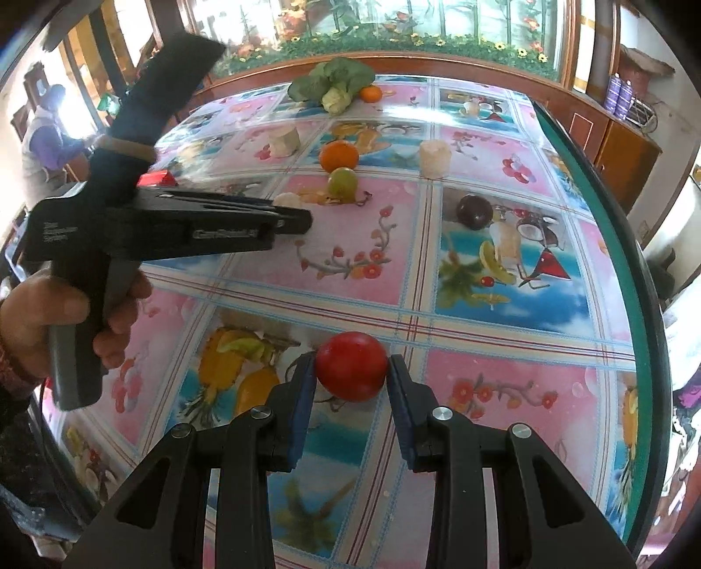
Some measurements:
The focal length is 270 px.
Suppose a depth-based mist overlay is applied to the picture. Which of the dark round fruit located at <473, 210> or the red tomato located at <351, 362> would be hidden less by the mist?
the red tomato
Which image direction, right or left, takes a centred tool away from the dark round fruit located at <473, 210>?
left
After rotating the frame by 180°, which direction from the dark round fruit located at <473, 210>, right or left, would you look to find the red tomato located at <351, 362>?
right
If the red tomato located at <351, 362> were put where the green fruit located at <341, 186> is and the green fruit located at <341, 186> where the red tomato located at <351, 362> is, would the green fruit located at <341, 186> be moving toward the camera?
yes
